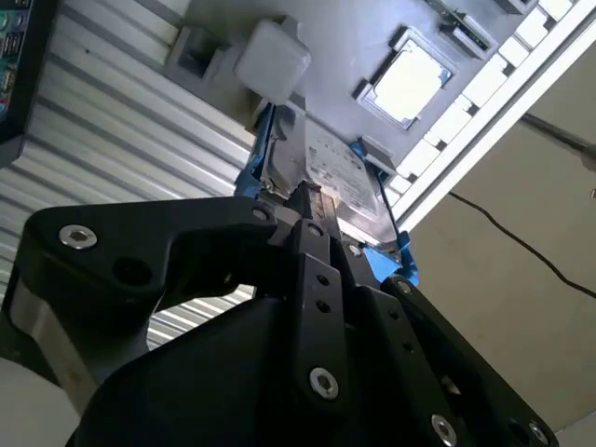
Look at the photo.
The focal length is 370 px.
Estimate the distance between the camera and point 302,276.
[A] 0.046 m
[B] 0.022 m
[C] 0.093 m
C
0.32 m — is point 283,162 closer than that to the camera?
[A] Yes
[B] No
A
Please compute the straight-line distance between point 209,96 and point 283,162.
[A] 0.143 m
[B] 0.301 m
A
How far off is point 403,103 from point 302,276?
[A] 0.107 m
[B] 0.165 m
[C] 0.070 m
[D] 0.253 m
D
Is point 209,96 nearer the camera than point 414,345 is?
[A] No
[B] Yes
A
